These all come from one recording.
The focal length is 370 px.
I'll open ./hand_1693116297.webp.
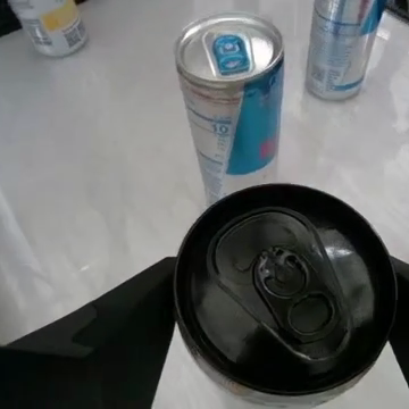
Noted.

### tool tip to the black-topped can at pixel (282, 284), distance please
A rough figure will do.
18mm

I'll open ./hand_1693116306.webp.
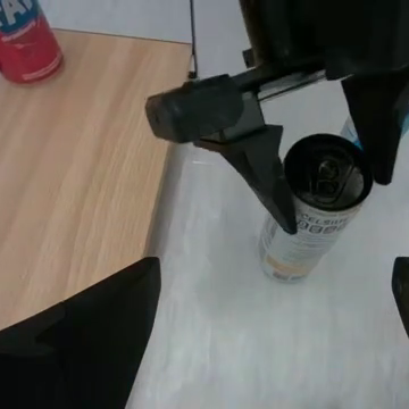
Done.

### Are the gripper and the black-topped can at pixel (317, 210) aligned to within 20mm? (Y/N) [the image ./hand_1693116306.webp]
N

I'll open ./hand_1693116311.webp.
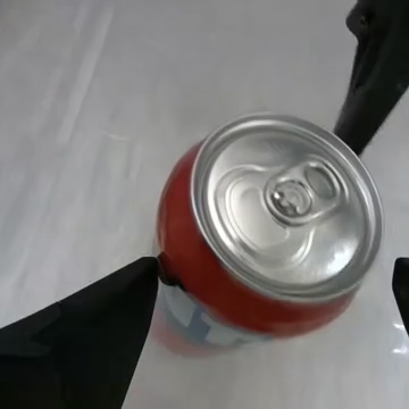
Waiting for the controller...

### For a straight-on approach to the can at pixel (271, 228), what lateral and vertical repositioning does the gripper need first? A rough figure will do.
Left by 3mm, up by 22mm

